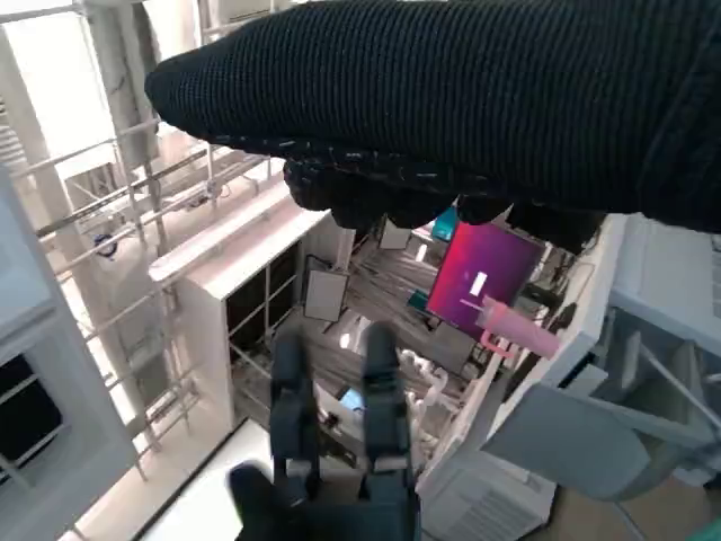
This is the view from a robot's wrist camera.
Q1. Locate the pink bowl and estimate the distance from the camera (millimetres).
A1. This image doesn't seem to have a pink bowl in it.

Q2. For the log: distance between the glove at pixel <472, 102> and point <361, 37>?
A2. The distance is about 19 mm.

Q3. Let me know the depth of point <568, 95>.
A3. It's roughly 56 mm from the lens.

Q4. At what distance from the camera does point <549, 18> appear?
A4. Approximately 57 mm.

